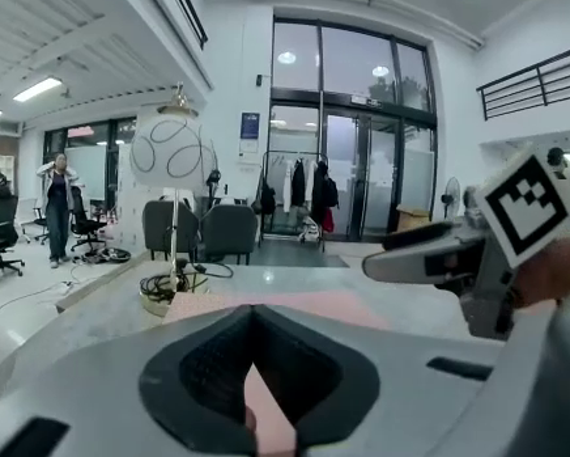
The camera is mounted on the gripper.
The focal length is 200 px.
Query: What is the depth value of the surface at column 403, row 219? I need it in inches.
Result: 140.0
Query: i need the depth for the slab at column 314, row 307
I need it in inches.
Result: 12.5
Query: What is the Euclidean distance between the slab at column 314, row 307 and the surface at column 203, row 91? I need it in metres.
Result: 3.350
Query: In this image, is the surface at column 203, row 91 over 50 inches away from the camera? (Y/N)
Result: Y
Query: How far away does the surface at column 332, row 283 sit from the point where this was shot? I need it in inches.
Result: 20.9
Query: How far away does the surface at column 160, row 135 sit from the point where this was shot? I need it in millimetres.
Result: 203
